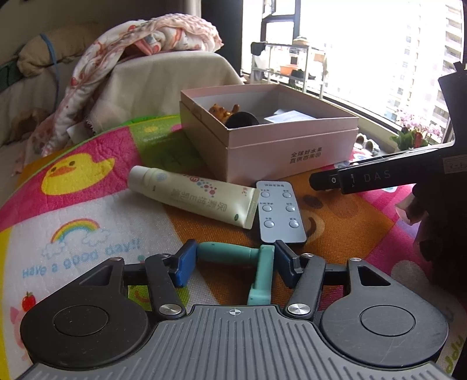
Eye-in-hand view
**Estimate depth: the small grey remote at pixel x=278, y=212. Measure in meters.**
Around 0.188 meters.

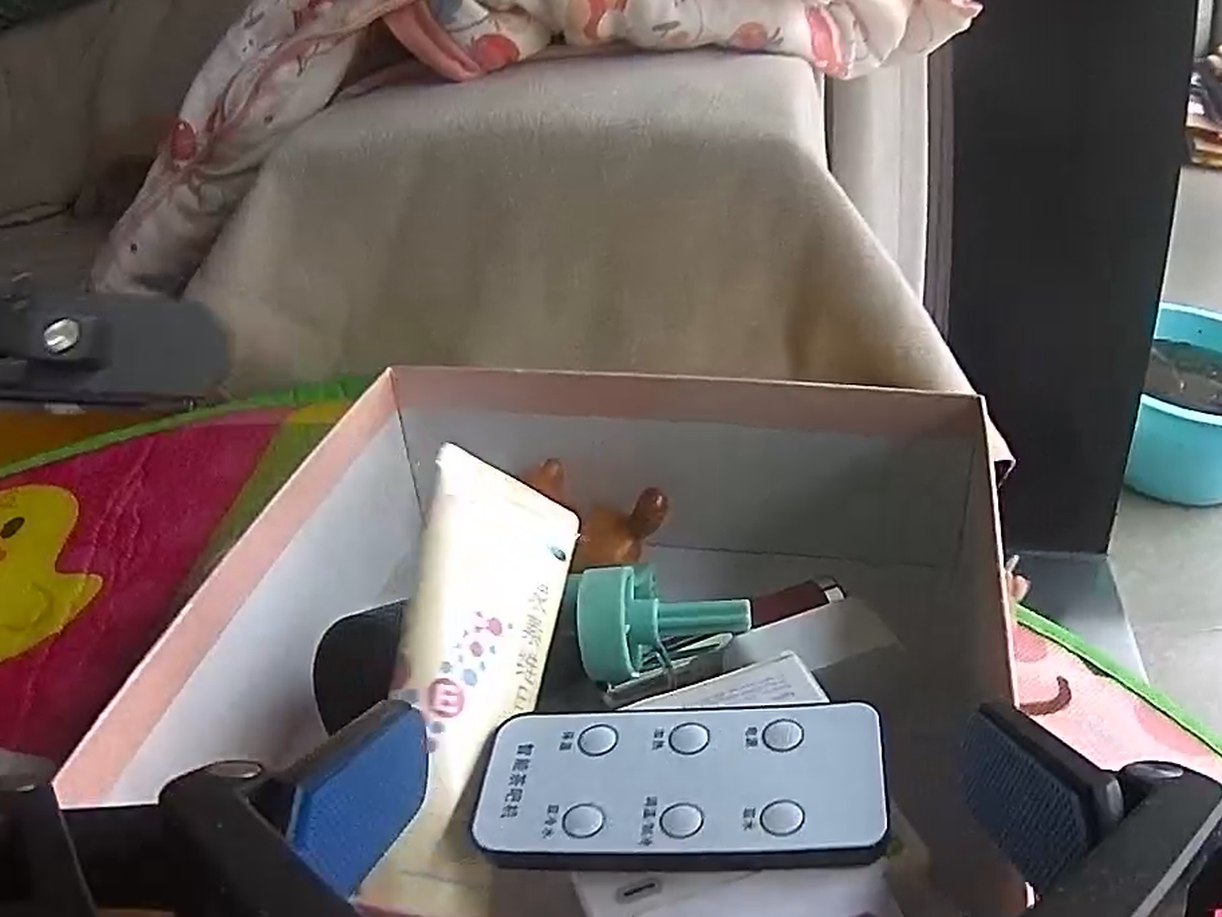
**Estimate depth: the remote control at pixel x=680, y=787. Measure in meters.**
Around 0.194 meters.

